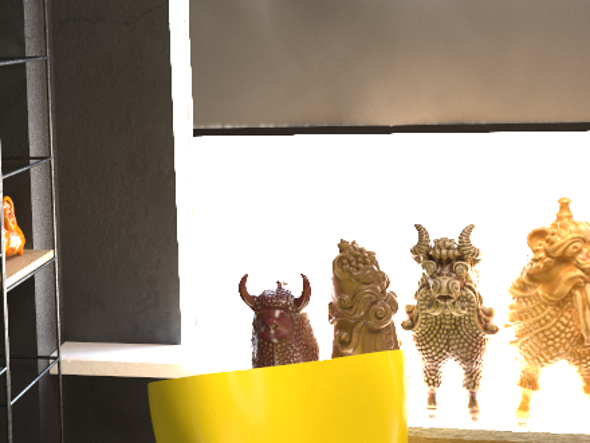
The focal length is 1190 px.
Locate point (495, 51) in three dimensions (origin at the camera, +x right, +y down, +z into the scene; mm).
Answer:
(662, -564, 4005)

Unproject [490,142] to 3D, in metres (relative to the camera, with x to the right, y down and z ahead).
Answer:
(0.69, -0.28, 4.35)

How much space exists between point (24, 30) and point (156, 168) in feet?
2.28

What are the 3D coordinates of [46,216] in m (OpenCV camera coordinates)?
(-0.87, -0.01, 4.13)

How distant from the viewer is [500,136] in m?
4.34

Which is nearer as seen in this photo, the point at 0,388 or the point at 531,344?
the point at 531,344

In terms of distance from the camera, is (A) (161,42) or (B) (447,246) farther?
(A) (161,42)

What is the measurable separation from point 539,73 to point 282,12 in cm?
87

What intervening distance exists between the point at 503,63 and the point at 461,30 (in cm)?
17

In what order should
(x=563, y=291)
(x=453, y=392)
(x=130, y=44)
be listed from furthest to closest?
1. (x=130, y=44)
2. (x=453, y=392)
3. (x=563, y=291)

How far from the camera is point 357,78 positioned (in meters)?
4.06

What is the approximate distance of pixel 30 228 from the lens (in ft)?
13.1

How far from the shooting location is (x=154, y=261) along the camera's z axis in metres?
4.27

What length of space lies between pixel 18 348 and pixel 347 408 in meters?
1.51

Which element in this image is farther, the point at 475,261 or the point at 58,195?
the point at 58,195

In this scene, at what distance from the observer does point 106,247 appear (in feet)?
14.0

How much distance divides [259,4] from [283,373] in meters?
1.54

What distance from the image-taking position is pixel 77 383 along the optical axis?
4382 millimetres

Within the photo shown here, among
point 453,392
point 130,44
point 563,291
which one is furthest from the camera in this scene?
point 130,44

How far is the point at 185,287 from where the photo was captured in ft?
14.3

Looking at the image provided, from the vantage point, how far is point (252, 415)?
9.52ft

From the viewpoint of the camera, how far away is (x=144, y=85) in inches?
164

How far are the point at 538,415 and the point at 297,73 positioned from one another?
1322mm
